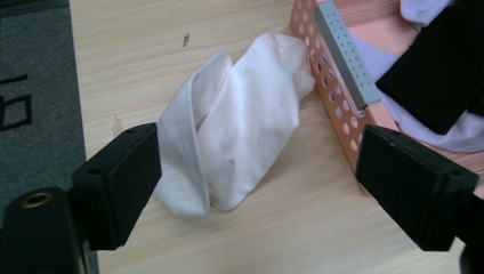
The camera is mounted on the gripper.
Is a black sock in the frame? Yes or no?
Yes.
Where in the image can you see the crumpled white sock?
239,131
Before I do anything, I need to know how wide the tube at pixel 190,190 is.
Not in this picture.
